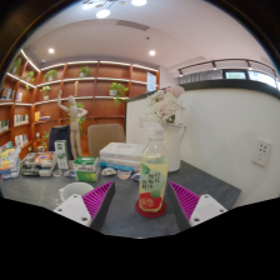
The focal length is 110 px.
Compared with pixel (103, 96), is pixel (230, 128) closer to the camera? True or false?
true
What's the 3D distance pixel (143, 77) to the worktop @ (206, 190)? Round it.
Estimated: 110 inches.
Quick one: depth of pixel (230, 140)? Round it.
13 inches or so.
Tell me how far into the scene the worktop @ (206, 190) sits, measured from the camera. Round it.
I'd estimate 12 inches.
Can you tell how far pixel (180, 114) is from the camera? Round it.
About 23 inches from the camera.
Depth of pixel (143, 77) from the viewer? Round it.
Around 96 inches.
